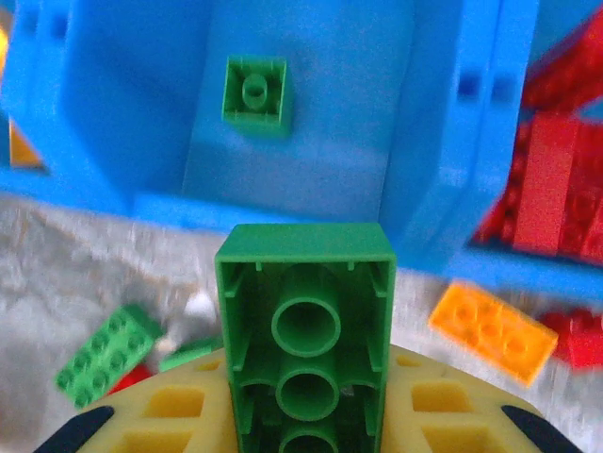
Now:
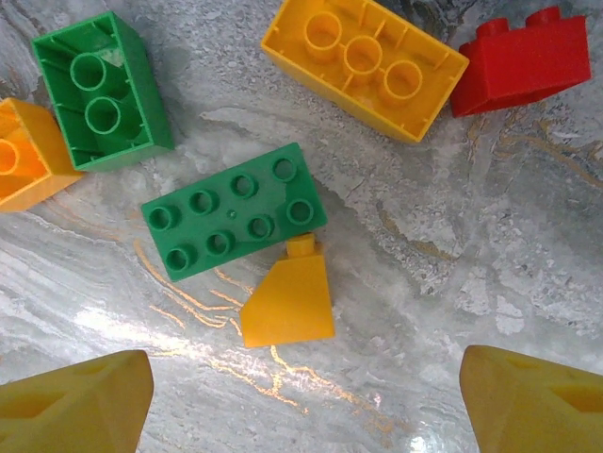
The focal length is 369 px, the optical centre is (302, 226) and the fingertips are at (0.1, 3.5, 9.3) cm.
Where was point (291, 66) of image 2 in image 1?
[444, 332]
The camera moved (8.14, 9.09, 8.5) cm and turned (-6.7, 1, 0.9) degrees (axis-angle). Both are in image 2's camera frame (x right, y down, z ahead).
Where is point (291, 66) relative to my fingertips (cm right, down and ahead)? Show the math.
In image 1: (444, 332)
Lens distortion: small
Corrected for the turn = (444, 332) rotated by (6.7, -1, -0.9) degrees = (434, 284)
Shift in y = 284 − 66 = 218 px
Pixels from centre = 284 − 226 = 58 px
Depth = (focal length × move down − pixels from centre × move ahead) / shift = (369 × 9.09 − 58 × 8.5) / 218 = (3354.21 − 493) / 218 = 2861.21 / 218 = 13.1 cm
Right of the camera = (x − centre x) × depth / focal length = (291 − 302) × 13.1 / 369 = -0.4 cm
Down from the camera = (y − centre y) × depth / focal length = (66 − 226) × 13.1 / 369 = -5.7 cm
Offset = (right, down, depth) − fingertips = (-0.4, -5.7, 13.1) − (0.1, 3.5, 9.3) = (-0.5, -9.2, 3.8) cm
Would closing now pinch that exact spot? no
